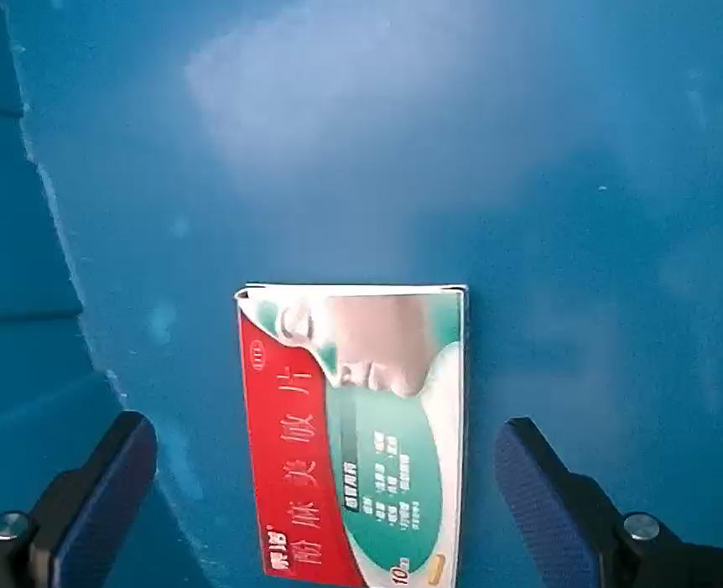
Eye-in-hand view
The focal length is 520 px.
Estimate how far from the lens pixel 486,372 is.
6.5 inches, roughly.
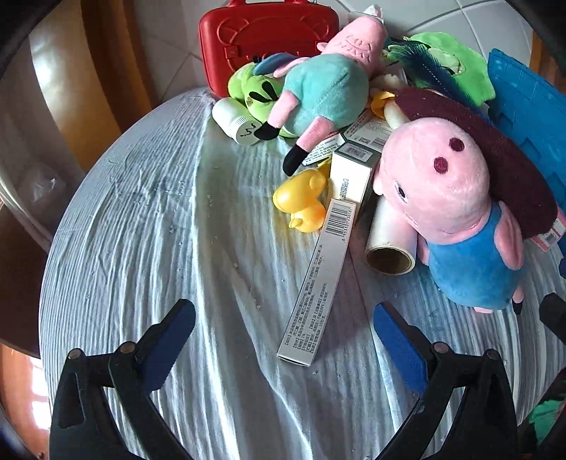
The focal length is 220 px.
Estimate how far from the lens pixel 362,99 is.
6.6 inches, roughly.
